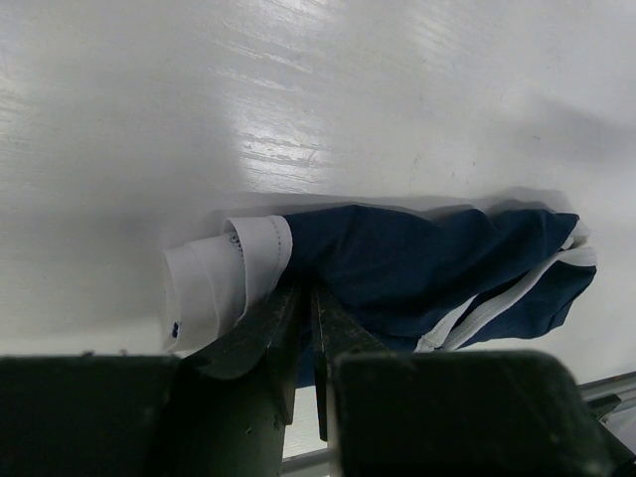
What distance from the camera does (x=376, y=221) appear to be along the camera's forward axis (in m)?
0.148

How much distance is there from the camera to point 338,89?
0.390 ft

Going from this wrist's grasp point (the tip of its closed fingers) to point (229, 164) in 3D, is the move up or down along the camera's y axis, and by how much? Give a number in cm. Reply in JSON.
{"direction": "up", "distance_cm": 4.0}

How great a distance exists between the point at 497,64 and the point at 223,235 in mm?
115

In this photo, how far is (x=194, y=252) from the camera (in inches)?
4.74

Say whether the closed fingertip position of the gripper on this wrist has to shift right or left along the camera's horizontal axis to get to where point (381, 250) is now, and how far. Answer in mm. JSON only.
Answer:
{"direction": "right", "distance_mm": 30}

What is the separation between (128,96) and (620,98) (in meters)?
0.208

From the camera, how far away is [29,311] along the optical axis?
0.376ft

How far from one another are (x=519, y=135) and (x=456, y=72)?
0.050 meters

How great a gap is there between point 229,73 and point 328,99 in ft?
0.103

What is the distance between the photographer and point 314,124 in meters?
0.122

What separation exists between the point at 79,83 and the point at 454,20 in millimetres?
110

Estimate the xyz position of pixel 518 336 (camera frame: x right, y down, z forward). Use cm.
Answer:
(11.7, 5.5, 22.8)

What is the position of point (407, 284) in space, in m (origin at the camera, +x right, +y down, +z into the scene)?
(0.037, 0.017, 0.165)

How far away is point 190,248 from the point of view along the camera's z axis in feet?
0.394

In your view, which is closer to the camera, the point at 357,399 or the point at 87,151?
the point at 357,399

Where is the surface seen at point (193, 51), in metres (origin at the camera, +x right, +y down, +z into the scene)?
(-0.032, -0.048, 0.096)

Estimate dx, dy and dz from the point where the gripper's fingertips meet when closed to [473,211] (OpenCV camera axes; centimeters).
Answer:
(7.3, -3.1, 2.2)

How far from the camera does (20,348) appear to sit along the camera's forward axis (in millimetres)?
120

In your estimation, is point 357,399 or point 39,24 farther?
point 39,24

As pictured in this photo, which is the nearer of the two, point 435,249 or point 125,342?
point 125,342

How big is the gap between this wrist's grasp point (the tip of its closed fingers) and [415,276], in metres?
0.049

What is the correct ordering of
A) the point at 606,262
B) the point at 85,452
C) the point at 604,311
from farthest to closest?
the point at 604,311, the point at 606,262, the point at 85,452

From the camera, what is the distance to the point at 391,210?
0.152 metres

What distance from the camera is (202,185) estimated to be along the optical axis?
11.7 cm

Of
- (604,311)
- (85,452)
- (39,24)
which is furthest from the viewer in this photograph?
(604,311)
